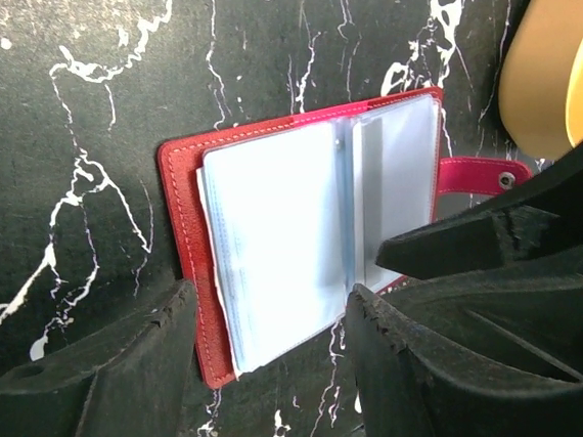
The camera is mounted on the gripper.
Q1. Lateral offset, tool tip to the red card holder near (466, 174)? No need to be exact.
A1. right 111 mm

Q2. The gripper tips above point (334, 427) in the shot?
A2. yes

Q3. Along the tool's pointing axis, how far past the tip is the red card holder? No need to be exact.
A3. about 106 mm

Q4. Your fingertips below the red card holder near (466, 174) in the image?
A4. yes

